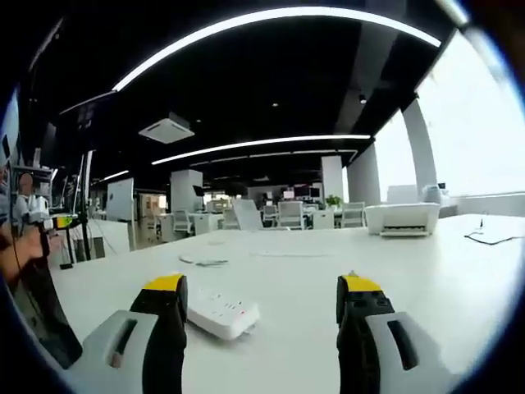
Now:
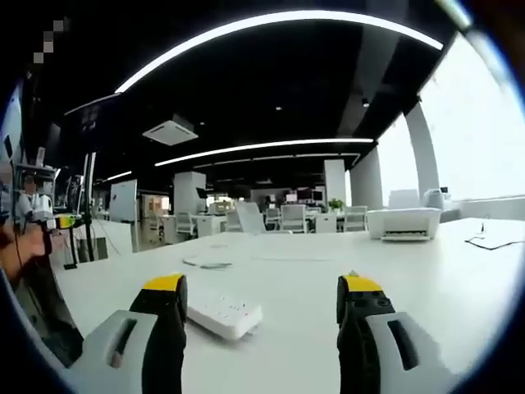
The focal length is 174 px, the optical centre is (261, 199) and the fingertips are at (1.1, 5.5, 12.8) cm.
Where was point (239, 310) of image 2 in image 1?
[235, 308]
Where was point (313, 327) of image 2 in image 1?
[312, 326]
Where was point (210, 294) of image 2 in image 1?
[205, 292]
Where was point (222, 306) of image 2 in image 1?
[217, 304]
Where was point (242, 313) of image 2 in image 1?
[238, 311]
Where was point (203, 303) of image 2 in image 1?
[199, 302]
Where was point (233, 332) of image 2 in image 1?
[229, 332]
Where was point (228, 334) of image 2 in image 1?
[223, 334]
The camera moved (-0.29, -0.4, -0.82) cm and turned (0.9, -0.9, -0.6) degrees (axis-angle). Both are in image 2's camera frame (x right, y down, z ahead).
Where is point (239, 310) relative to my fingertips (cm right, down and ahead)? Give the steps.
In image 1: (235, 308)
Lens distortion: too large to triangulate
Estimated depth ≈ 20.6 cm
Right of the camera ≈ -3.1 cm
Down from the camera ≈ 15.5 cm
Offset = (right, down, depth) - fingertips = (-3.1, 15.5, 20.6) - (1.1, 5.5, 12.8) = (-4.2, 10.0, 7.8) cm
Between the fingers? no
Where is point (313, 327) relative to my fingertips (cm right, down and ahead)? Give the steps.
In image 1: (312, 326)
Lens distortion: too large to triangulate
Estimated depth ≈ 19.7 cm
Right of the camera ≈ 7.7 cm
Down from the camera ≈ 18.9 cm
Offset = (right, down, depth) - fingertips = (7.7, 18.9, 19.7) - (1.1, 5.5, 12.8) = (6.6, 13.4, 6.9) cm
Between the fingers? no
